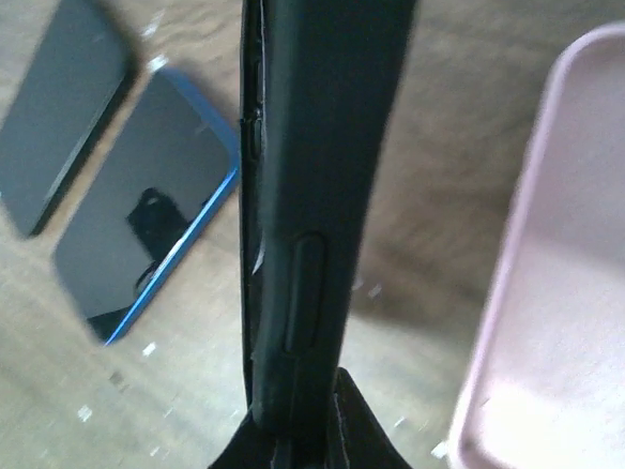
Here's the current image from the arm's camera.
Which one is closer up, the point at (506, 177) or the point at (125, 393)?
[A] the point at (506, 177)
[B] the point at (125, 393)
[A] the point at (506, 177)

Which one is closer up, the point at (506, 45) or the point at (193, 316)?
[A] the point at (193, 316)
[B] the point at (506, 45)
[B] the point at (506, 45)

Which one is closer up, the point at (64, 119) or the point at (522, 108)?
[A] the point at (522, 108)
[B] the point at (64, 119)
[A] the point at (522, 108)

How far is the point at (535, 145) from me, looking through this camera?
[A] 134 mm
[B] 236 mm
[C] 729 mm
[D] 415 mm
[A] 134 mm

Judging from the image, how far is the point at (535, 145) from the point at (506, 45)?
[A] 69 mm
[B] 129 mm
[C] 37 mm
[C] 37 mm

